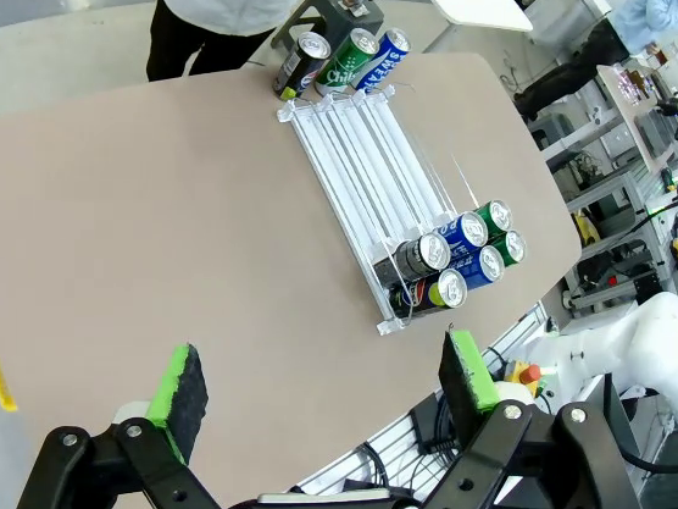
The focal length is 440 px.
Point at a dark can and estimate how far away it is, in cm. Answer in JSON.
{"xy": [420, 256], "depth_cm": 54.8}
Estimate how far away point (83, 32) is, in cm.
160.5
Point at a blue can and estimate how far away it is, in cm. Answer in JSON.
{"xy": [393, 45], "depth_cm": 68.1}
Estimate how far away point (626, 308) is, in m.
1.88
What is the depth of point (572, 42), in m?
3.36
